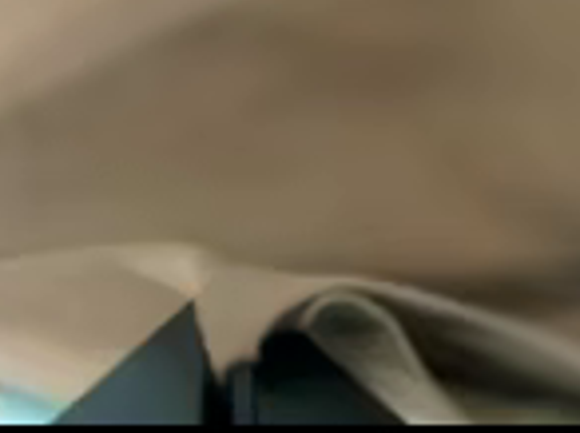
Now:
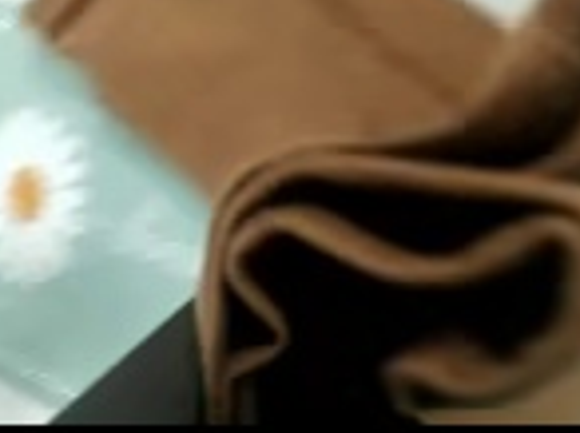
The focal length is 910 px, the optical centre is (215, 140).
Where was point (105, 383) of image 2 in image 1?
on the gripper
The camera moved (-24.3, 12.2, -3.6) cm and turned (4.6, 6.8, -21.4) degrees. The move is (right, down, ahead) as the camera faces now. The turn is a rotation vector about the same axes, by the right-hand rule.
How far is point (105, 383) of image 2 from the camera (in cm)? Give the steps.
Same point in image 1: it moves with the camera, so can't triangulate
Estimated depth ≈ 14.5 cm
